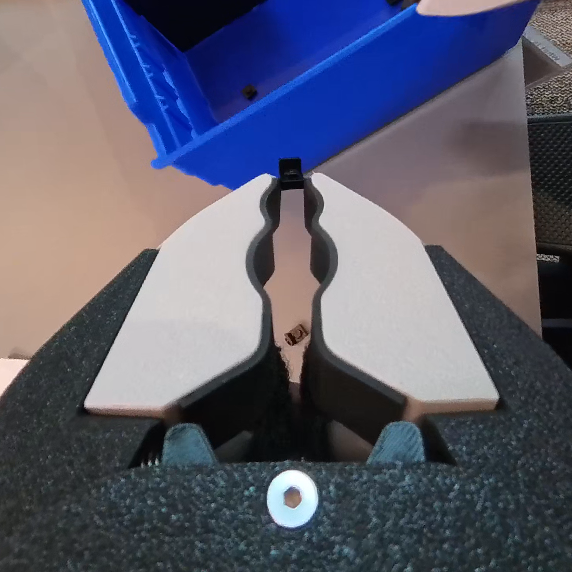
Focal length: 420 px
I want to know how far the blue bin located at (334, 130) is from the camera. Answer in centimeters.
I'd estimate 20.9cm.
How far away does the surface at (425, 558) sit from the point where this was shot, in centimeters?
Approximately 5.1cm.
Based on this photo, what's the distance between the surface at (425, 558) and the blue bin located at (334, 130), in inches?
Just about 7.6in.
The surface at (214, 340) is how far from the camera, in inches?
The surface at (214, 340) sits about 3.0in away.
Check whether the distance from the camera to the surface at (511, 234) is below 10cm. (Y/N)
N.
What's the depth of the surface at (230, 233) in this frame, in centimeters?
10.0cm, roughly.
